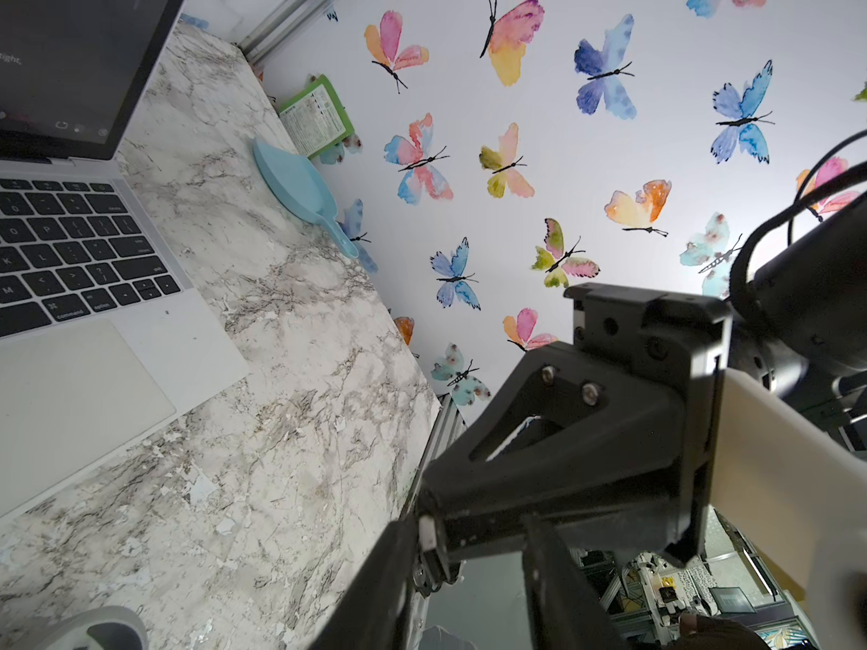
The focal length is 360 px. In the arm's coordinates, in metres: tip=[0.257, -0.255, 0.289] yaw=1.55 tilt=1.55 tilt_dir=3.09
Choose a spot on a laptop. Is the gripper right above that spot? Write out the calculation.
Laptop: at (89, 346)
Where the gripper would land: (447, 546)
Error right in the image ≈ -0.103 m
Error up in the image ≈ 0.169 m
Image right, in the arm's axes = (cos(yaw), sin(yaw)) = (cos(1.55), sin(1.55)) = (0.021, 1.000)
Image up, in the arm's axes = (-sin(yaw), cos(yaw)) = (-1.000, 0.021)
Move = error right × image right + error up × image up = -0.103 × (0.021, 1.000) + 0.169 × (-1.000, 0.021) = (-0.171, -0.099) m
Target = tip + move = (0.257, -0.255) + (-0.171, -0.099) = (0.086, -0.354) m
Distance to move = √((-0.171)² + (-0.099)²) = 0.198 m
Lined up (within 0.02 m)? 0.198 ≥ 0.02, so no
